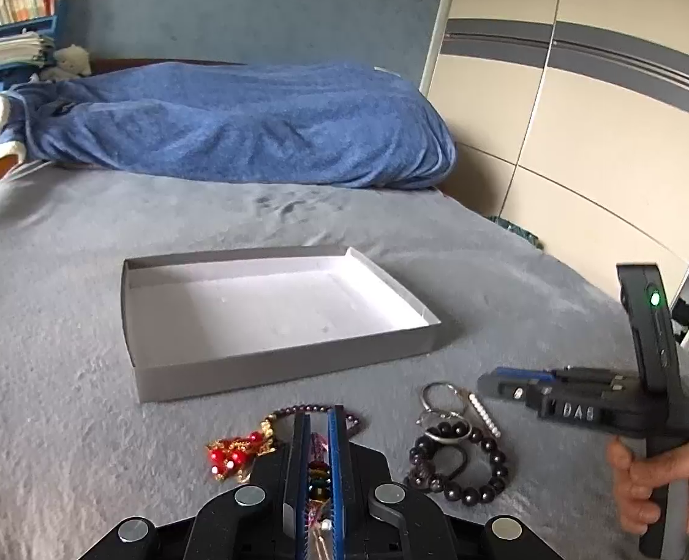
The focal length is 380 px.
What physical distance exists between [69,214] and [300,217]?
1.393ft

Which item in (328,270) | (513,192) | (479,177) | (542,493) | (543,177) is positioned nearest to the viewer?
(542,493)

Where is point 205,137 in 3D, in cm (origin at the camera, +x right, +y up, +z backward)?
(-35.5, 38.4, -89.7)

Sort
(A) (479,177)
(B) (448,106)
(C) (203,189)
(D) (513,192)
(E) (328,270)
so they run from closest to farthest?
(E) (328,270), (C) (203,189), (D) (513,192), (A) (479,177), (B) (448,106)

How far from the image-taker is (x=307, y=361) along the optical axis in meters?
0.300

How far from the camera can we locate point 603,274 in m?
1.200

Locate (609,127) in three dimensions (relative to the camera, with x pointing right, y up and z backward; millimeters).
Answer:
(1025, 628, -1114)

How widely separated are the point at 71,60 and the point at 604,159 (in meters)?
2.111

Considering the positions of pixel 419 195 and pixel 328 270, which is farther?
pixel 419 195

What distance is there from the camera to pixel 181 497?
0.185 m

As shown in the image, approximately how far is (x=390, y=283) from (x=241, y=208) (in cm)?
35.8

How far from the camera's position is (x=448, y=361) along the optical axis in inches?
15.09

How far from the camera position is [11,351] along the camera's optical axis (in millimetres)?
234

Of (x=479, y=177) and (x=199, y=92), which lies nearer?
(x=199, y=92)

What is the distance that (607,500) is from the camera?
232mm

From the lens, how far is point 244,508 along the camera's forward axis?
0.065 m

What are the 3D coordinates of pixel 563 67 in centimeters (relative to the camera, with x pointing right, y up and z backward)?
(94.7, 95.2, -124.4)

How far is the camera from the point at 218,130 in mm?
909

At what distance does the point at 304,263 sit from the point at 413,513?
0.428 meters

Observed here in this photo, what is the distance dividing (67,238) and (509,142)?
172.3 cm

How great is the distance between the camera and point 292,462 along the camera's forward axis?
84 millimetres

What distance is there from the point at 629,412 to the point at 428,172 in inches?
41.60

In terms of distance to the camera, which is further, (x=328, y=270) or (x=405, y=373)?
(x=328, y=270)
